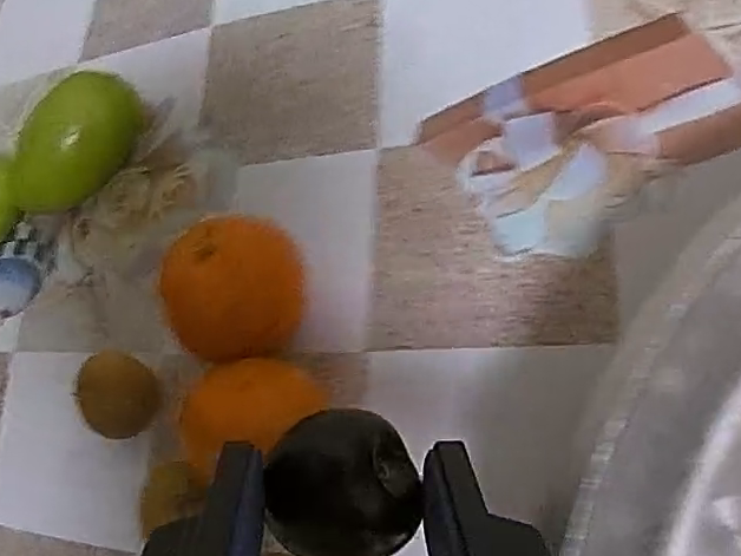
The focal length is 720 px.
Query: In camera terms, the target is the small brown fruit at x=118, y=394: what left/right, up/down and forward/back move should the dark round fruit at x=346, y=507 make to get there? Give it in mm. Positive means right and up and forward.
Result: [-61, 5, 79]
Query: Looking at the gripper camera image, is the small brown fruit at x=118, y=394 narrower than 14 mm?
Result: No
